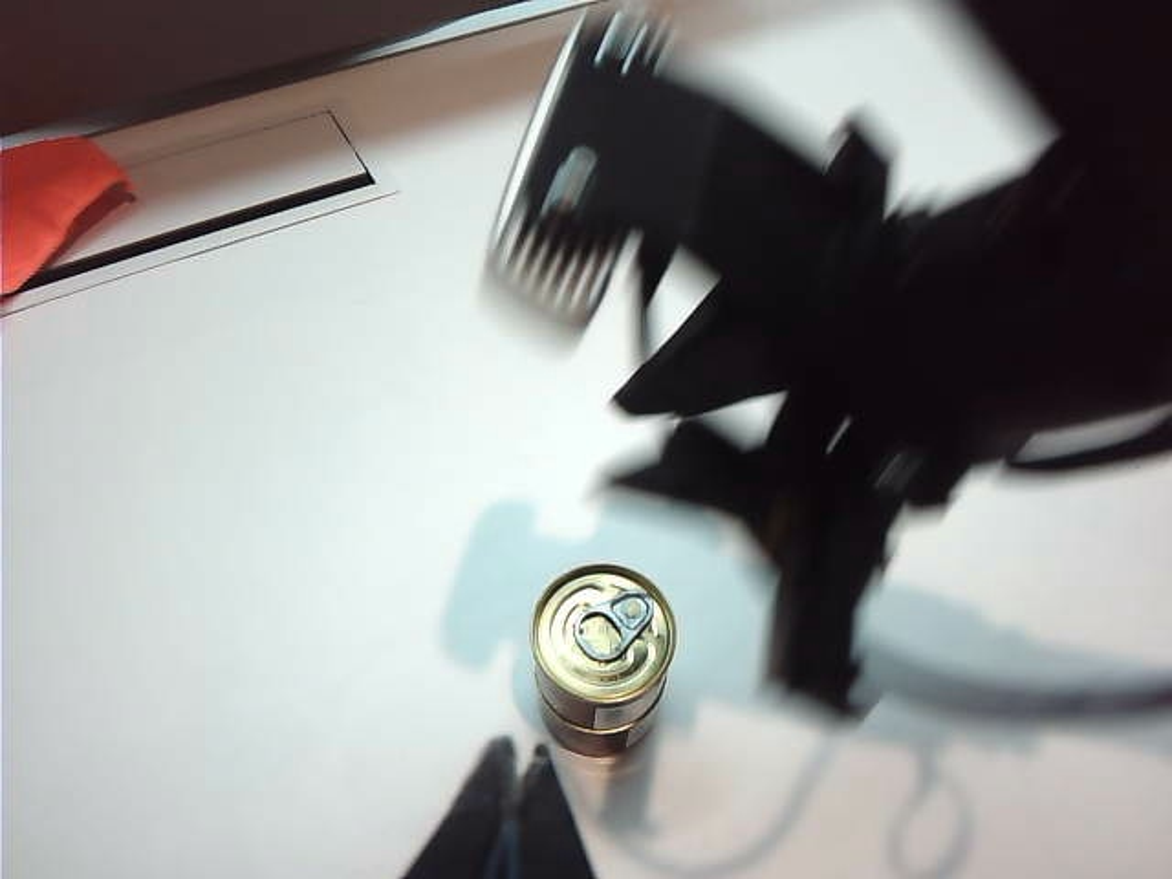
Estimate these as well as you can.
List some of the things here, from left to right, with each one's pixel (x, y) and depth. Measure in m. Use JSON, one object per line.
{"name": "orange cloth", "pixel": [54, 191], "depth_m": 0.525}
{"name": "gold tin can", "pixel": [603, 636], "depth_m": 0.309}

